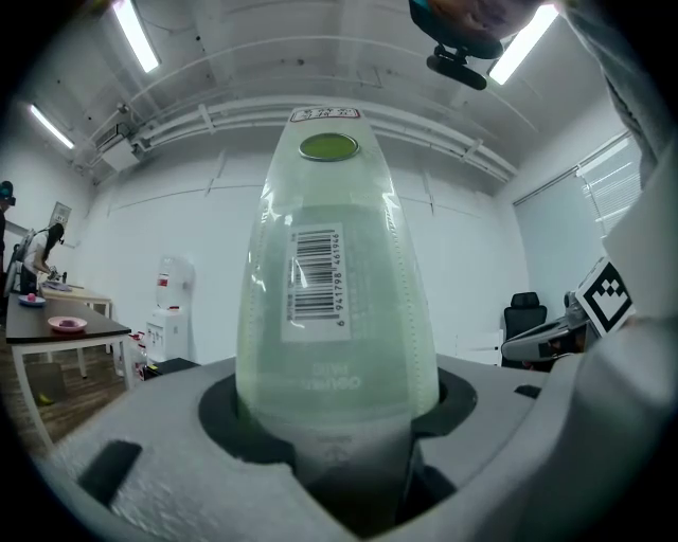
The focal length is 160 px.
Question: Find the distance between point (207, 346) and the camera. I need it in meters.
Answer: 1.067 m

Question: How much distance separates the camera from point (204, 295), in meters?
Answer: 1.151 m

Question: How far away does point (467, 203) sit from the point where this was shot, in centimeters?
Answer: 179.7 cm

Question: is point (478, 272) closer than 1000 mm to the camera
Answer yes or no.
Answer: no

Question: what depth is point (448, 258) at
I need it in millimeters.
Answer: 1548 mm

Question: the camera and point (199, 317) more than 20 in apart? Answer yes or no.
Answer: yes

